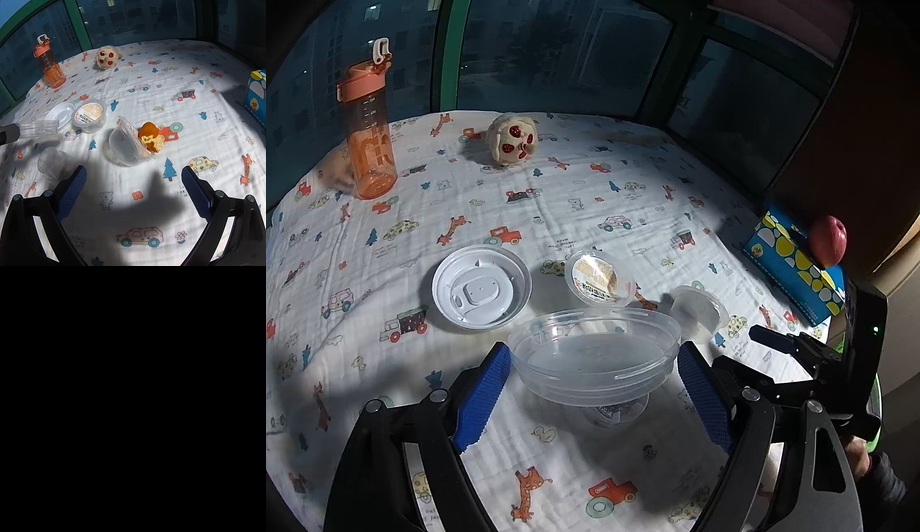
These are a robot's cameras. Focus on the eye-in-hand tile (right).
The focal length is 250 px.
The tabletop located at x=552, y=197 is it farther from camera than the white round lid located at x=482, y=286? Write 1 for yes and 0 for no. 1
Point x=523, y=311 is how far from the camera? approximately 9.0 inches
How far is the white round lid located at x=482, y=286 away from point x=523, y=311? approximately 1.9 inches
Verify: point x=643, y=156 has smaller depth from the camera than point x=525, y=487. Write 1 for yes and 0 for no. 0
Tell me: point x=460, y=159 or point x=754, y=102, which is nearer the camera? point x=460, y=159
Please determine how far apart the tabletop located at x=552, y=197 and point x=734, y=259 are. approximately 12.1 inches
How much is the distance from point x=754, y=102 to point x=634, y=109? approximately 15.3 inches
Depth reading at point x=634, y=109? approximately 25.7 inches
